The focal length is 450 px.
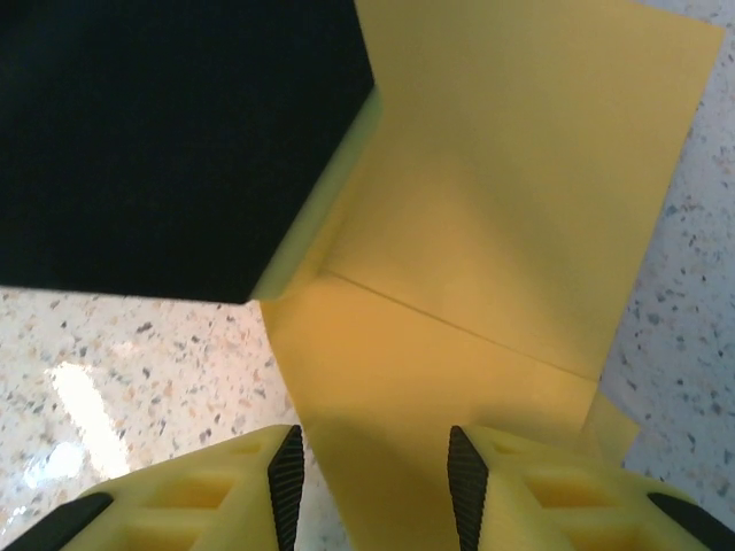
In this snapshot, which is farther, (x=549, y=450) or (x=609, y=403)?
(x=609, y=403)

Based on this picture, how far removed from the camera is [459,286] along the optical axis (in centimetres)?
13.1

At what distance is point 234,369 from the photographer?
12.6 cm

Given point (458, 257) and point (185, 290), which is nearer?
point (185, 290)

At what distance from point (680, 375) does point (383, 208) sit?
0.10 meters

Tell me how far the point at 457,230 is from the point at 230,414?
8.4cm

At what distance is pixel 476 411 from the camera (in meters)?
0.12

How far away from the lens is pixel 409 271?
0.13 meters

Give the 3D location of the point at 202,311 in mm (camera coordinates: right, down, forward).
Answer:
(-48, 9, 130)

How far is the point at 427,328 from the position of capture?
0.419 ft

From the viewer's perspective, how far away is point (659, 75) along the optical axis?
0.15m

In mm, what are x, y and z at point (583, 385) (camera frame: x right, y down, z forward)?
(60, 29, 125)

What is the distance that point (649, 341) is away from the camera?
5.10 inches

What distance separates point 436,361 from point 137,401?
84 millimetres

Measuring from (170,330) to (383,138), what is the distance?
8.7 centimetres

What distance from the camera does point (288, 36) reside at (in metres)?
0.05

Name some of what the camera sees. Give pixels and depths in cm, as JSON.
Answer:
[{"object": "dark block", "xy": [172, 138], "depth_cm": 4.2}]

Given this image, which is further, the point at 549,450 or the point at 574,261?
the point at 574,261
